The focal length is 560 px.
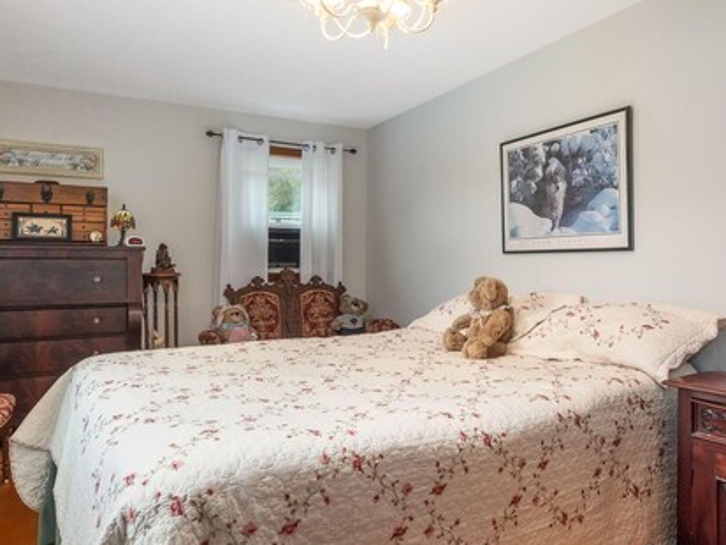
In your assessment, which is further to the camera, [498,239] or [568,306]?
[498,239]

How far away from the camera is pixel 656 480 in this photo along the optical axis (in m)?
1.94

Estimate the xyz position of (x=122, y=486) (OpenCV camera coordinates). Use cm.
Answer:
(-50, 44, 119)

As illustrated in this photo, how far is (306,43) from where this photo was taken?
3026mm

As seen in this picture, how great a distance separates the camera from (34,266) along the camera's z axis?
3494 millimetres

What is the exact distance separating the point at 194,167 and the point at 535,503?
142 inches

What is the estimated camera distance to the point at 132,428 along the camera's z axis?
1.46m

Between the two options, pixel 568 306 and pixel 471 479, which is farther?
pixel 568 306

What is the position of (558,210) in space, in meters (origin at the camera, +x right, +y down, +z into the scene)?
(1.06, -0.34, 2.94)

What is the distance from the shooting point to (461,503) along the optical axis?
147 cm

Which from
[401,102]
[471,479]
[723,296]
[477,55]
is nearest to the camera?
[471,479]

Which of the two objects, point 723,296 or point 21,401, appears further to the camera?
point 21,401

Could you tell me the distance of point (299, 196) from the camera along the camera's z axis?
15.3 feet

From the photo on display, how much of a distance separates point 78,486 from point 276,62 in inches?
101

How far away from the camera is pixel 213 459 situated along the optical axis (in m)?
1.23

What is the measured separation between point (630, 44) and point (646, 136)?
450 millimetres

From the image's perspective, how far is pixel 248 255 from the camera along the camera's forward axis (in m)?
4.43

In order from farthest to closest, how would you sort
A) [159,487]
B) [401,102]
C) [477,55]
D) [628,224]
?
[401,102], [477,55], [628,224], [159,487]

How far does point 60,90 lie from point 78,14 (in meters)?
1.41

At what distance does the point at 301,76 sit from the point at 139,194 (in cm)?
155

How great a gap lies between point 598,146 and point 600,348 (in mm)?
1091

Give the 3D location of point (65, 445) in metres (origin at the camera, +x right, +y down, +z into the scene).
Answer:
(-0.98, 0.57, 1.91)

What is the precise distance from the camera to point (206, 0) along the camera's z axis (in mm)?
2556
